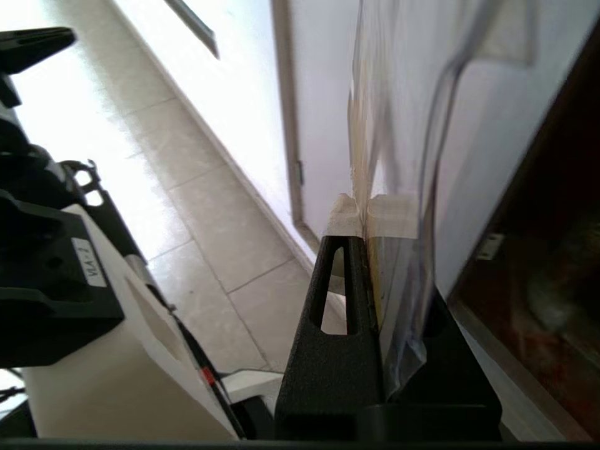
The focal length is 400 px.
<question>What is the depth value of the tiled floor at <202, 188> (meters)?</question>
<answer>Around 1.87 metres.</answer>
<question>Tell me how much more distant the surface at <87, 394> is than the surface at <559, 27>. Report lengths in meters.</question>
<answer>Around 0.04 metres.</answer>
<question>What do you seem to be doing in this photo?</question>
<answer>You seem to be holding a clear plastic bag or wrapper in your gripper.</answer>
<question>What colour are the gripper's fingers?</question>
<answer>The gripper's fingers are black.</answer>
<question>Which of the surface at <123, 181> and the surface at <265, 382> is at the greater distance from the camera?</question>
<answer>The surface at <123, 181>.</answer>
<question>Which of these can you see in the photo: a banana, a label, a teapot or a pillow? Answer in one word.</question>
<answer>Label.</answer>
